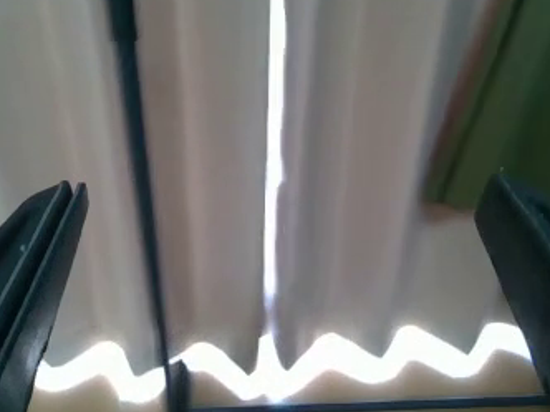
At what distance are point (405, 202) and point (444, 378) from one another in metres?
0.439

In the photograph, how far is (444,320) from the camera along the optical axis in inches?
41.20

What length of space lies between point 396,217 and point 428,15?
31.1 centimetres

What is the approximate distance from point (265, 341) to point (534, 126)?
1.941ft

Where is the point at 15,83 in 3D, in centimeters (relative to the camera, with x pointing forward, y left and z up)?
(65.7, 32.8, 15.5)

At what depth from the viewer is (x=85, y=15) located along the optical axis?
1.963ft

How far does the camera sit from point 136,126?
0.519m

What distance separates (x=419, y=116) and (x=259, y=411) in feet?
2.007

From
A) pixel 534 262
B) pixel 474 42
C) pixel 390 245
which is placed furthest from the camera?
pixel 390 245

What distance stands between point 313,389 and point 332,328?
0.123 meters

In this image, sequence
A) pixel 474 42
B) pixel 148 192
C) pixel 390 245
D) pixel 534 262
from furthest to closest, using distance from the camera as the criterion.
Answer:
1. pixel 390 245
2. pixel 474 42
3. pixel 148 192
4. pixel 534 262

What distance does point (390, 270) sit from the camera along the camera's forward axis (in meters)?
0.921

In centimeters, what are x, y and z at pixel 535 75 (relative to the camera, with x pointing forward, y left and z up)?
(65.9, -30.8, 15.5)

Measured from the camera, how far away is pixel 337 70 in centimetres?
72.0

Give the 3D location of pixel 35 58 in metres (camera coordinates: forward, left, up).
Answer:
(0.647, 0.297, 0.182)

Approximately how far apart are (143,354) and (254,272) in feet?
0.981

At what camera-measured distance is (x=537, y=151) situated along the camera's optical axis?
0.707 metres

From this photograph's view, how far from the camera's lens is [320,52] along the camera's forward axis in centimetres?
67.6

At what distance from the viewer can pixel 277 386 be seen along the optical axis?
104.0 centimetres

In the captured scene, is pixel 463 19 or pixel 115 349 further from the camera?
pixel 115 349

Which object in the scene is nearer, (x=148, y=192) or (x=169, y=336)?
(x=148, y=192)

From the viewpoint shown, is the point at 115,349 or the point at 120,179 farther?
the point at 115,349

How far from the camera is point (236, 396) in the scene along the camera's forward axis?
1.030 metres
